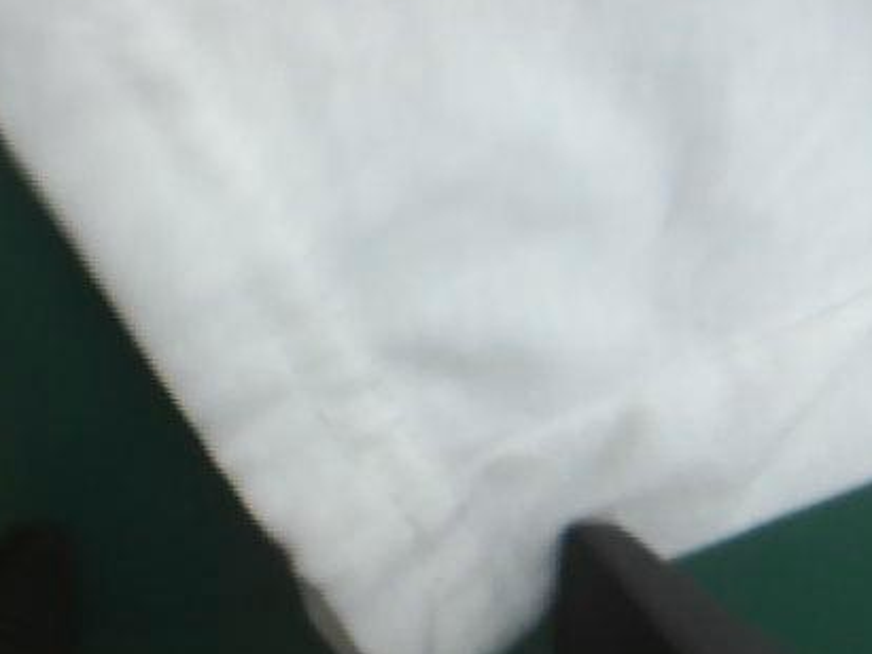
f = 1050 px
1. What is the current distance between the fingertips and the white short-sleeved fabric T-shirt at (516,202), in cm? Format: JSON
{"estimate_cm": 4.9}
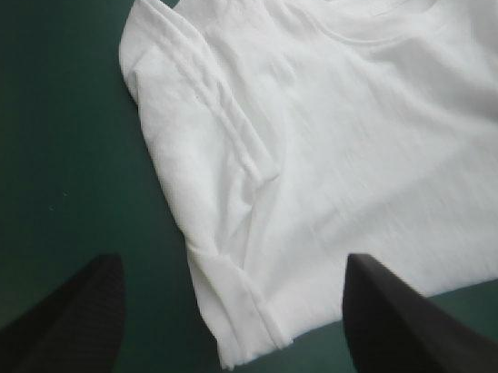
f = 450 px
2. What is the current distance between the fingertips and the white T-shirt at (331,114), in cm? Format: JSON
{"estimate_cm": 25.4}
